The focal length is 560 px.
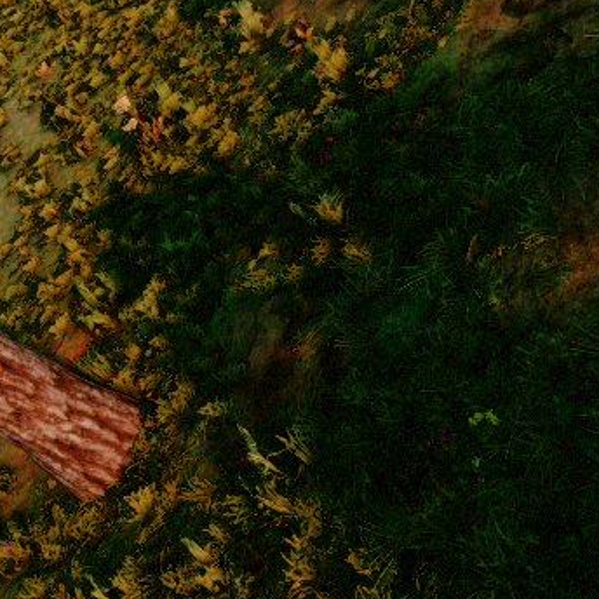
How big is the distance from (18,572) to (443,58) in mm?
5071

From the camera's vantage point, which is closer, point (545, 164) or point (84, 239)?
point (545, 164)

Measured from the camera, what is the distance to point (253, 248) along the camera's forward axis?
4828 mm

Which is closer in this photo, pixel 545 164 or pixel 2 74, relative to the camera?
pixel 545 164

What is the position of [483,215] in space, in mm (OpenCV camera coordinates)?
(939, -461, 3087)

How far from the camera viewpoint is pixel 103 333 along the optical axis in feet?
18.9

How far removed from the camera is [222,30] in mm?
7688

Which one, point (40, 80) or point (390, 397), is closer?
point (390, 397)

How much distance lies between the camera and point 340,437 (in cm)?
305

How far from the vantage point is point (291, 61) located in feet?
19.7

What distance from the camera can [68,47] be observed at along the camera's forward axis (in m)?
9.14

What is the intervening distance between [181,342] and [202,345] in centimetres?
26

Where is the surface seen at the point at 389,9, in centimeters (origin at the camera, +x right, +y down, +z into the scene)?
(75, -253, 481)

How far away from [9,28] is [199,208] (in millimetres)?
8301

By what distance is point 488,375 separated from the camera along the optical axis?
106 inches

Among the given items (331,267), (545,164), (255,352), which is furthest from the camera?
(255,352)

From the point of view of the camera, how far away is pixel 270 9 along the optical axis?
7.18 meters

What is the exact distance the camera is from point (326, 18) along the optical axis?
5879 millimetres

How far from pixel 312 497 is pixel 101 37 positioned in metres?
9.16

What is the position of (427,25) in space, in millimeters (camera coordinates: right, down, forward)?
(931, -2071, 4212)

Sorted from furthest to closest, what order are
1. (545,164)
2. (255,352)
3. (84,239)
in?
(84,239) → (255,352) → (545,164)

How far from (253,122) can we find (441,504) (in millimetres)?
4584

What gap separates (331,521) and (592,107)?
2328 mm
